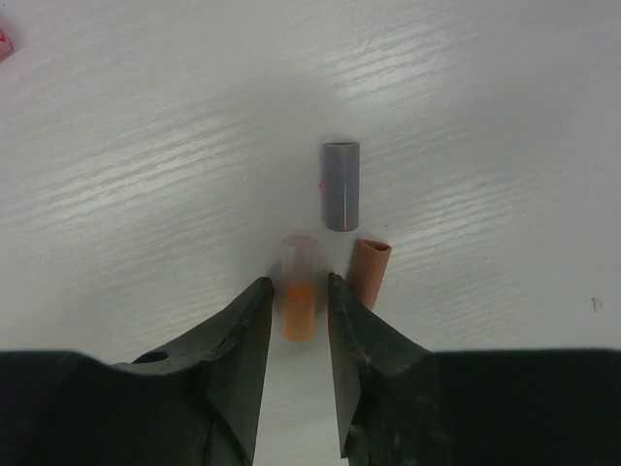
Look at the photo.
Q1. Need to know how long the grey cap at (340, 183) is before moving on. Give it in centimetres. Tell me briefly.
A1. 3.2 cm.

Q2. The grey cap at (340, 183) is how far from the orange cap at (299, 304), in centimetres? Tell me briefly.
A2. Around 4.8 cm, point to point.

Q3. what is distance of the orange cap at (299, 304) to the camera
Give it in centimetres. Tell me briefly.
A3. I'd estimate 14.7 cm.

